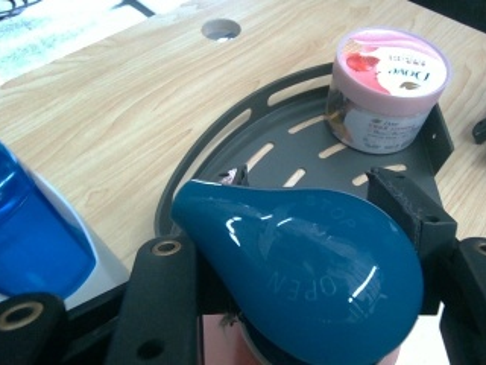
[request] The pink-lidded jar at 391,72: how wide? Tell me briefly.
[reply] Maybe 0.088 metres.
[request] how far away is the dark corner tray at 257,125 from the pink-lidded jar at 391,72
Tell me briefly.
[reply] Somewhere around 0.127 metres.
[request] When you look at this photo, can you tell me which of the two, the dark corner tray at 257,125 or the pink-lidded jar at 391,72, is positioned farther away from the camera that took it? Answer in a sentence.
[reply] The dark corner tray sits farther back.
